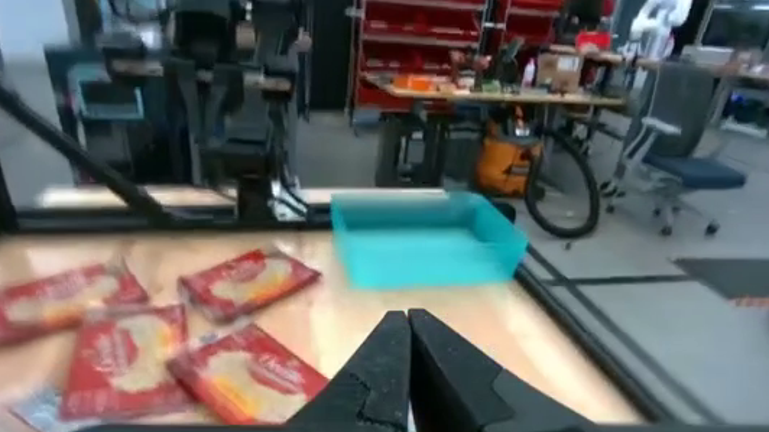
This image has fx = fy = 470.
Question: As the gripper's camera sees it, which way, up or down, to aim at the red packet near 242,373?
[A] down
[B] up
Answer: A

Question: find the forward offset of the red packet near 242,373 from the fingertips along the tool axis
[A] 22 cm
[B] 40 cm
Answer: A

Question: If you want to line up with the red packet near 242,373, is it a left or a right move?
[A] left
[B] right
Answer: A

